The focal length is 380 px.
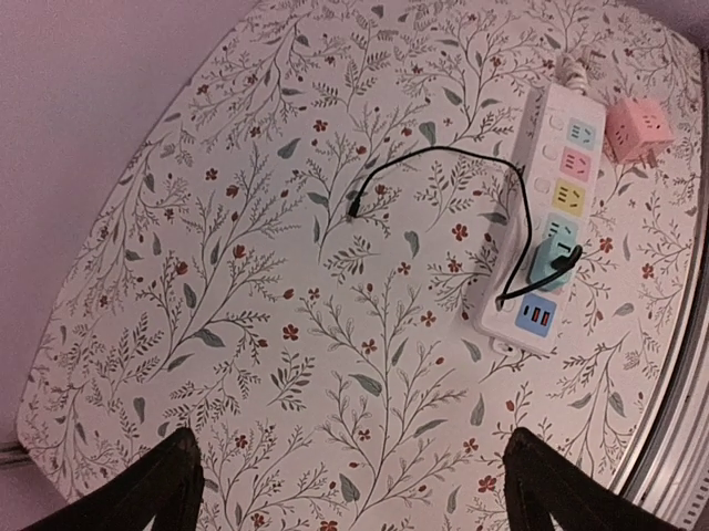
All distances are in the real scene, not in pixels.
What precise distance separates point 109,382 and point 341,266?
321mm

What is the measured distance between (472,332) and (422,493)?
0.550 feet

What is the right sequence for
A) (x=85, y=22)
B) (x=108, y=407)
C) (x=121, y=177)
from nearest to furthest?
(x=85, y=22) < (x=108, y=407) < (x=121, y=177)

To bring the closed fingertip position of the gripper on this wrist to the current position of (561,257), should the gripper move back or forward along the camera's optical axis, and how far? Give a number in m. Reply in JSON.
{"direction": "forward", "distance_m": 0.178}

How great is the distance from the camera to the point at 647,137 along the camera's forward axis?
308 millimetres

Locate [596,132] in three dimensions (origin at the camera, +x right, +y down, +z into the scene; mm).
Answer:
(275, -143, 346)

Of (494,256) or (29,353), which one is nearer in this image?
(494,256)

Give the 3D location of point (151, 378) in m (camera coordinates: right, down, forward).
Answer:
(-0.228, 0.136, 0.376)

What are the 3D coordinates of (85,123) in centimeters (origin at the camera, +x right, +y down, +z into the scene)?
(-31.9, -16.4, 35.6)

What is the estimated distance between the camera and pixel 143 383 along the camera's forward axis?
0.38 m

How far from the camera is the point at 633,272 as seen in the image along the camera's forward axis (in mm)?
334

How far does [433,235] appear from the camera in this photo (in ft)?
1.23

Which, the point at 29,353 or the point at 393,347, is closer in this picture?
the point at 393,347

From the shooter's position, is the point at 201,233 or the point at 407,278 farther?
the point at 201,233

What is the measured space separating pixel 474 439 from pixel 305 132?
1.241 feet

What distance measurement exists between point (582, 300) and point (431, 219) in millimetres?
181

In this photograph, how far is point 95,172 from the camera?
1.329ft

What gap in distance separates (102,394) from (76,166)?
0.28m

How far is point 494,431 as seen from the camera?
0.32 metres

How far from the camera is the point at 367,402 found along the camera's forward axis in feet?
1.13

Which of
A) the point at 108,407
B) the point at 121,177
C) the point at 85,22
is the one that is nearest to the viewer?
the point at 85,22

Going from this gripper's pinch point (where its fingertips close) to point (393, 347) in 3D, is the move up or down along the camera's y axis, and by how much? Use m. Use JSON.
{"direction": "down", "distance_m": 0.031}

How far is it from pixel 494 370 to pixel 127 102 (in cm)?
52.9

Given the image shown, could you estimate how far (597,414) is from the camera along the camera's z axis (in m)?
0.31

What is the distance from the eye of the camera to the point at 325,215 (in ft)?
1.29

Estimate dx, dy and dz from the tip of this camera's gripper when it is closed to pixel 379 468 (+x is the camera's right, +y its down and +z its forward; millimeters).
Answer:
(27, 148, 233)

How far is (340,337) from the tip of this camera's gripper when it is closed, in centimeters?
27.0
